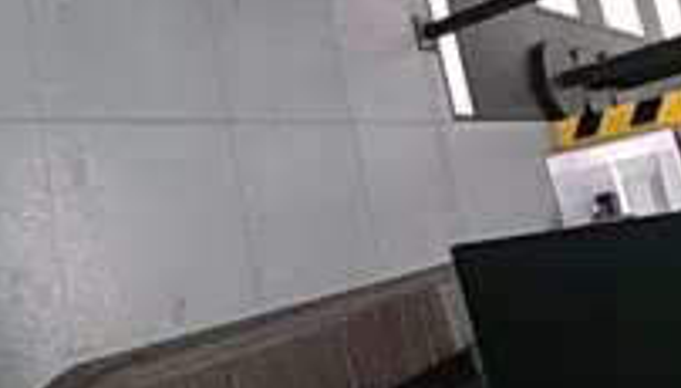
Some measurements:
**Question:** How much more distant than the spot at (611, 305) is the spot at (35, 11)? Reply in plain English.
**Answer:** Roughly 69.7 centimeters.

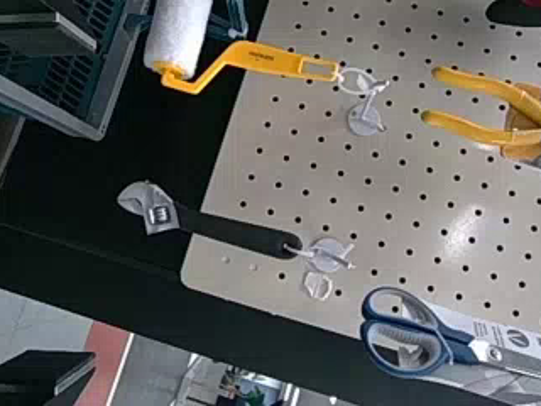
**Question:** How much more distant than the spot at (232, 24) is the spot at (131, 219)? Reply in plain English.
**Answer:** Roughly 8.5 centimeters.

